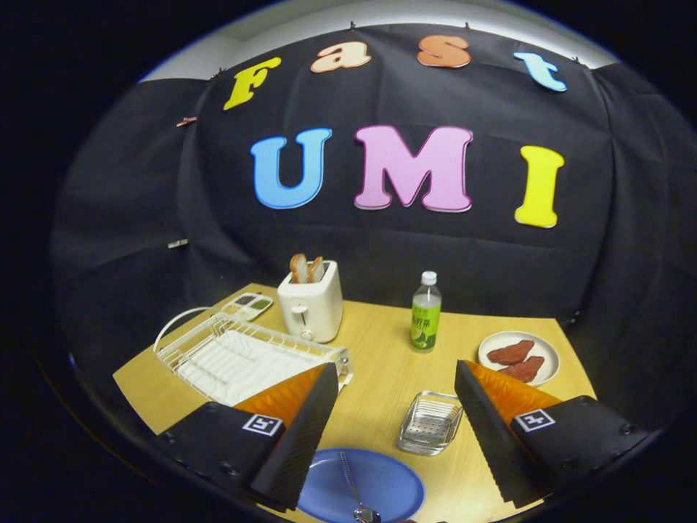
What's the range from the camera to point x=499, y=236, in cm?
Maybe 59.5 centimetres.
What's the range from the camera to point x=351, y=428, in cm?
Maybe 31.1 centimetres.
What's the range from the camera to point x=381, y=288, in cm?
Maybe 77.1 centimetres.
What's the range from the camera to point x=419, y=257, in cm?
Maybe 69.4 centimetres.
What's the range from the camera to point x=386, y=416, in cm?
Maybe 32.9 centimetres.
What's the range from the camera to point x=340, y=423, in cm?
Maybe 32.4 centimetres.
